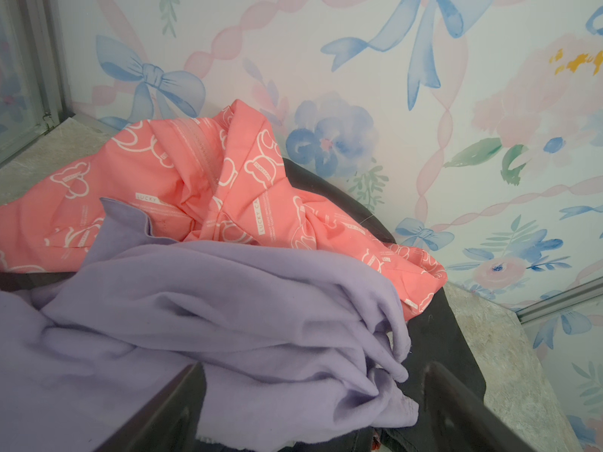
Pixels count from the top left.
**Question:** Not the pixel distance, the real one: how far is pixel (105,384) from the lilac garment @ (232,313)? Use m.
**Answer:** ~0.100 m

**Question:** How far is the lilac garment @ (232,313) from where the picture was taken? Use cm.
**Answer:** ~17.3 cm

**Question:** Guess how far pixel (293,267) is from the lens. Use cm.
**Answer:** ~19.4 cm

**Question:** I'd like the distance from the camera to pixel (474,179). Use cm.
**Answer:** ~45.7 cm

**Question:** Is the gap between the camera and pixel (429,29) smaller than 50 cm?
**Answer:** Yes

